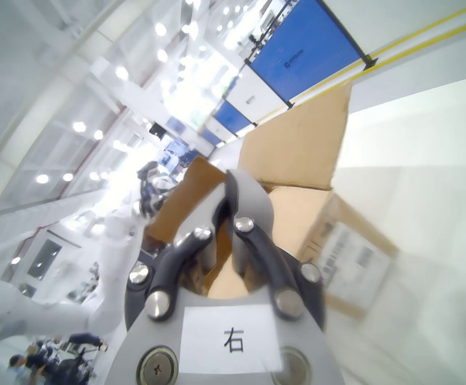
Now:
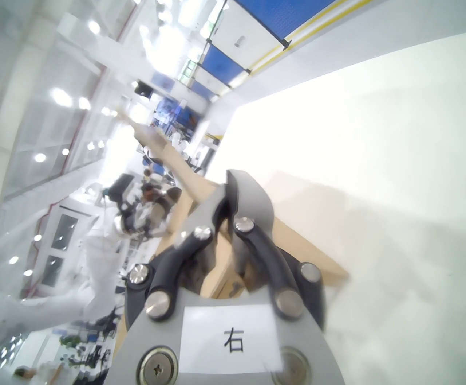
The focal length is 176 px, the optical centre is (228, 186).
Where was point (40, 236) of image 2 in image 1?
[19, 259]
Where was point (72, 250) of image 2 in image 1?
[48, 280]
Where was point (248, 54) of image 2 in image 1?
[256, 111]
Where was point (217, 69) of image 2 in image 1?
[228, 120]
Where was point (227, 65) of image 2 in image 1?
[236, 118]
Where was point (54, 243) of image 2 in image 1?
[31, 269]
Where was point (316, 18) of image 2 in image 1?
[315, 86]
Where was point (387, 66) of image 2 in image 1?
[398, 107]
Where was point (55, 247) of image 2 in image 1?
[31, 274]
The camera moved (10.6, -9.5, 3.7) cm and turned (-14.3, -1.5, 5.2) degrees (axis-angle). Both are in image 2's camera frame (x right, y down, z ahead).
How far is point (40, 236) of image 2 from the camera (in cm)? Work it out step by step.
Match in image 1: (19, 259)
Lens distortion: too large to triangulate
Depth by eye ≈ 517.3 cm
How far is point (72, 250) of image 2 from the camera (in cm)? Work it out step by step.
Match in image 1: (48, 280)
Lens distortion: too large to triangulate
Depth by eye ≈ 559.8 cm
